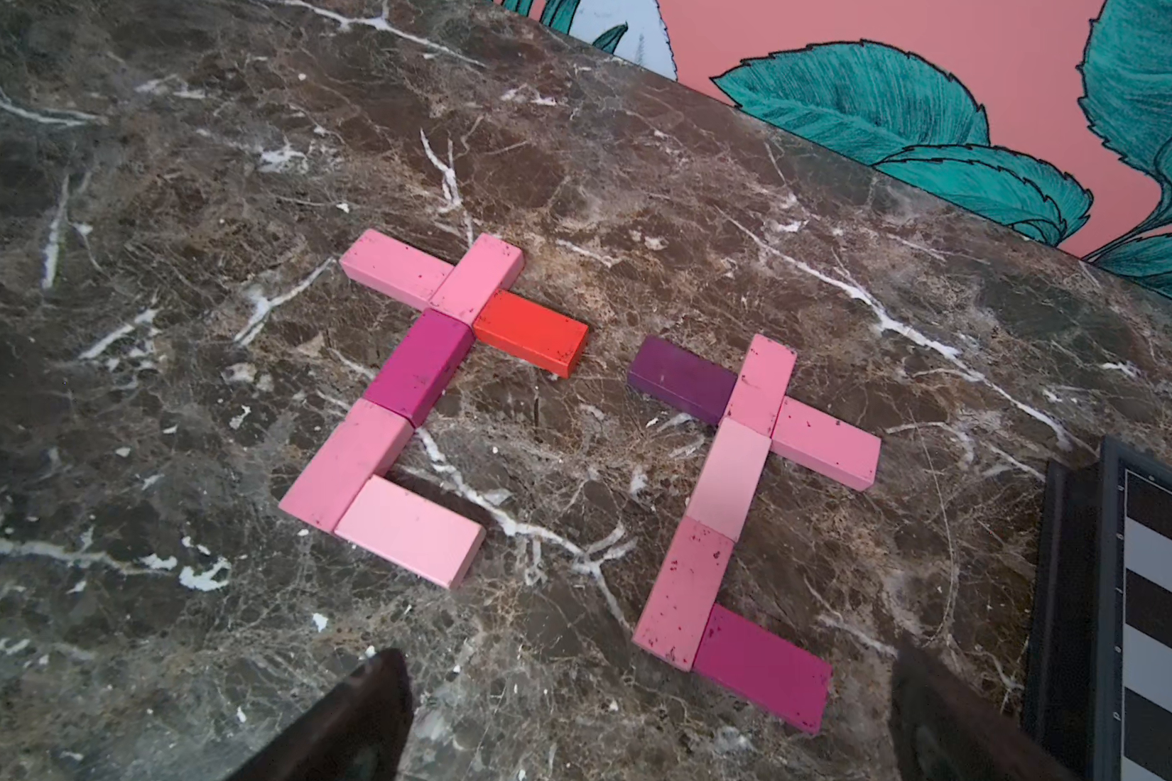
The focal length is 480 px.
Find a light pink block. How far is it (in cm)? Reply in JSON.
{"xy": [726, 488], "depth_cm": 25.6}
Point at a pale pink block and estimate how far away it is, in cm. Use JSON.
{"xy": [413, 532], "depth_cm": 22.7}
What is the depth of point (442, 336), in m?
0.272
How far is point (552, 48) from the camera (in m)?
0.424
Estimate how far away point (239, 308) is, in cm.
27.9
